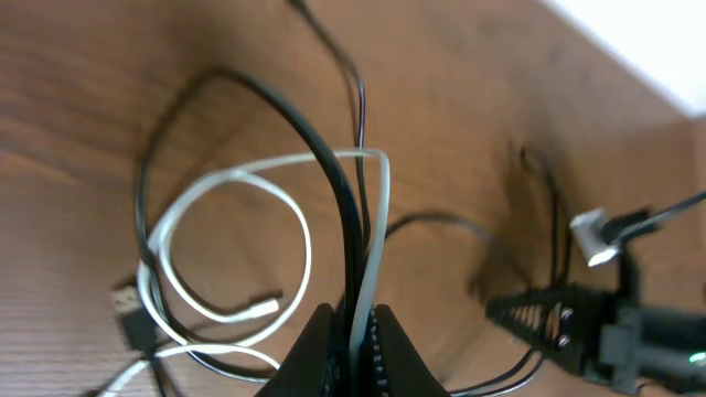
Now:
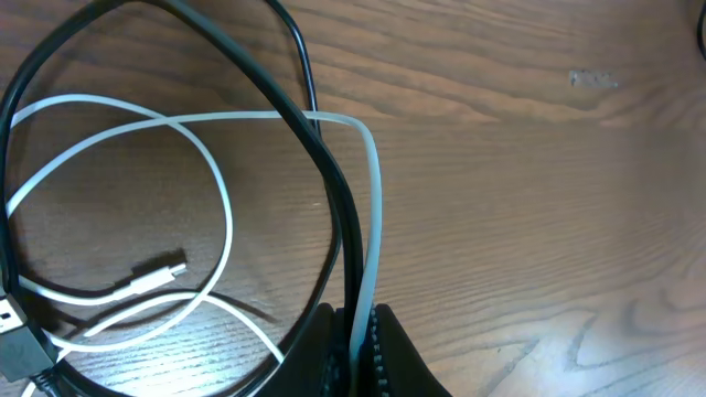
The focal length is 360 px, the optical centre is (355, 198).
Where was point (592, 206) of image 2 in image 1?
hidden
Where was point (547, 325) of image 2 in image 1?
out of view
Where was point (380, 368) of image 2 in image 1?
on the gripper
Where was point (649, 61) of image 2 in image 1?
[614, 212]
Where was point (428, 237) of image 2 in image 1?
[454, 329]
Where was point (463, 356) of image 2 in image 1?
out of view
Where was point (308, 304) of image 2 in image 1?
hidden
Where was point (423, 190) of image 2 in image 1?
[454, 293]
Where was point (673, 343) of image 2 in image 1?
out of view
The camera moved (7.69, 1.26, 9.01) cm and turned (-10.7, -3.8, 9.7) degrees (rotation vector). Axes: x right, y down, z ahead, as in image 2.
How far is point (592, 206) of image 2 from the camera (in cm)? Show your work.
Match in image 1: hidden, so can't triangulate
Depth ~ 33.8 cm
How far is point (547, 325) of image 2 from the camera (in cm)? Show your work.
Match in image 1: out of view, so can't triangulate
Depth ~ 30.3 cm
